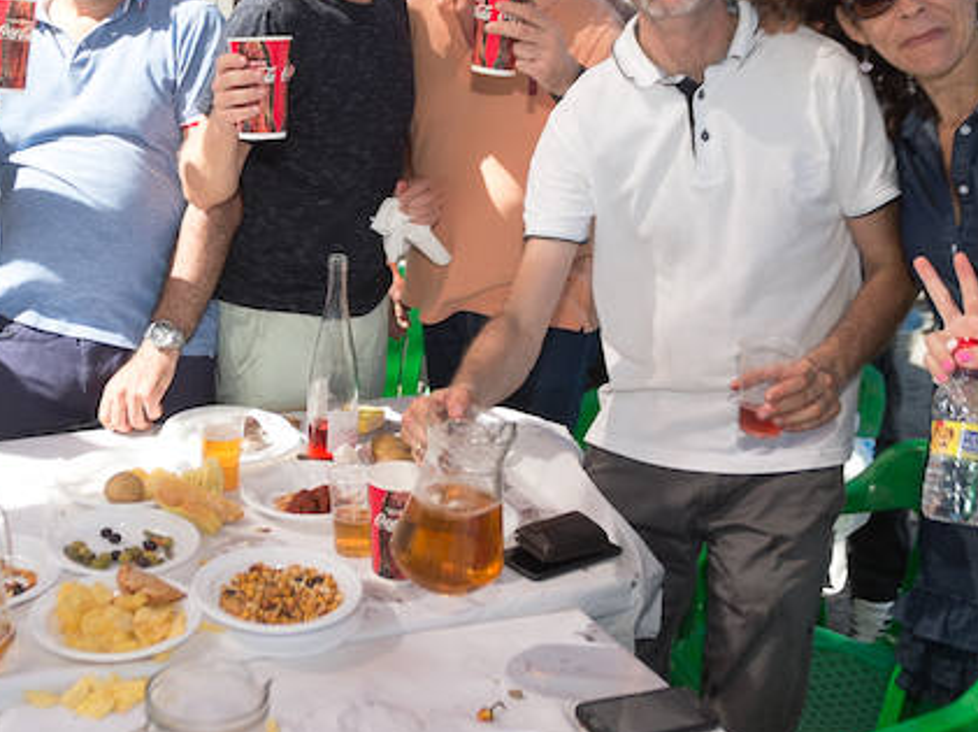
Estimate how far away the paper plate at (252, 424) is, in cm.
272.7
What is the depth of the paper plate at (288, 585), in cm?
204.0
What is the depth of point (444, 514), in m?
2.047
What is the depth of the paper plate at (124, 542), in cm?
225.6
